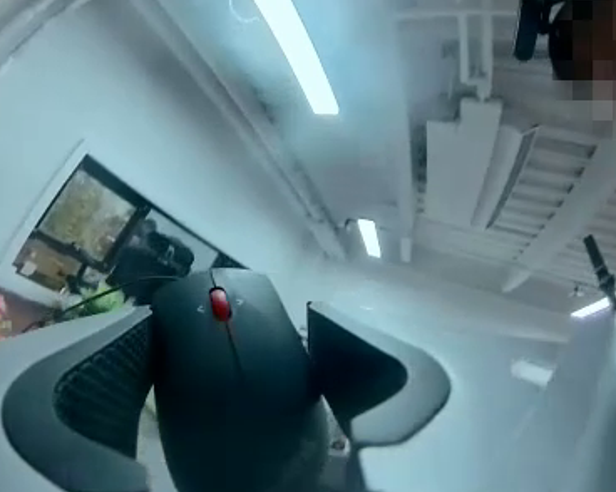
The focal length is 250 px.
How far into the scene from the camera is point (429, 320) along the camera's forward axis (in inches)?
162.96

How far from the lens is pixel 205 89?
175.8cm

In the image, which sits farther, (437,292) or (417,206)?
(437,292)

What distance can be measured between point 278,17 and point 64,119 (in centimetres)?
175.9

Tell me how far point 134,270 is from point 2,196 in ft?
3.971

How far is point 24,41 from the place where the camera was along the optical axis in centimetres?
58.3

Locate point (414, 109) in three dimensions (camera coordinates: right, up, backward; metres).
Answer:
(0.955, 1.085, -1.973)

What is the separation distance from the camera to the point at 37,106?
93.8 centimetres

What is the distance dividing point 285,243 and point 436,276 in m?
2.657

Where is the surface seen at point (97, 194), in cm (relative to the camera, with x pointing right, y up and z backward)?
(-187.4, 39.4, -173.6)

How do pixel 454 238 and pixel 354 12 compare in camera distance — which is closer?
pixel 354 12

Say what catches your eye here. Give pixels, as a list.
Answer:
- mouse (233,402)

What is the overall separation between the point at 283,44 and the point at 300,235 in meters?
4.271

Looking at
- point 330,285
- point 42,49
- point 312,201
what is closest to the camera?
point 42,49

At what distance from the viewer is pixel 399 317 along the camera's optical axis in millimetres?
4398

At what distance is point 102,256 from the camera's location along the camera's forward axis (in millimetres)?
1984

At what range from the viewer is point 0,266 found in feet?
3.610

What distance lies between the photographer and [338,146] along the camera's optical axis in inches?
105.54
